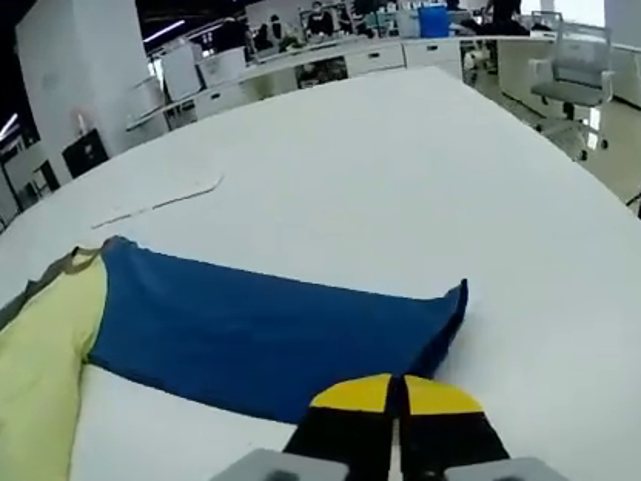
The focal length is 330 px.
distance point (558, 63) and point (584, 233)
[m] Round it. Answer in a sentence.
Going straight from point (558, 63) to point (584, 233) covers 2.41m.
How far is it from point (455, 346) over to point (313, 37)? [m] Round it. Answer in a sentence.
The distance separating point (455, 346) and point (313, 37) is roughly 5.76m.
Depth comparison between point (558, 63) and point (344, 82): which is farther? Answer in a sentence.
Between point (558, 63) and point (344, 82), the greater distance from the camera belongs to point (558, 63).
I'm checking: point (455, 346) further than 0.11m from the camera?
Yes.
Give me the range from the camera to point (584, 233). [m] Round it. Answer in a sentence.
Point (584, 233) has a depth from the camera of 0.20m.
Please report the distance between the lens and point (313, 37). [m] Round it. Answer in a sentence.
The camera depth at point (313, 37) is 4.76m.
